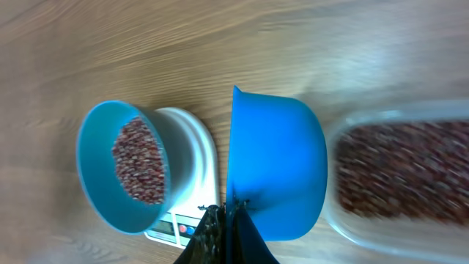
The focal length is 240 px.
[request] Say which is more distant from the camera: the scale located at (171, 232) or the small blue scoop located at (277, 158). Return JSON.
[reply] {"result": "scale"}
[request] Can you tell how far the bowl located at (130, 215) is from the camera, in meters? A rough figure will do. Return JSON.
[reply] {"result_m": 0.33}
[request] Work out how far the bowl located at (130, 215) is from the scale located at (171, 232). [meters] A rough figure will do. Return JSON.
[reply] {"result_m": 0.08}
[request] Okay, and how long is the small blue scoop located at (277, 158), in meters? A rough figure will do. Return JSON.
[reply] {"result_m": 0.07}
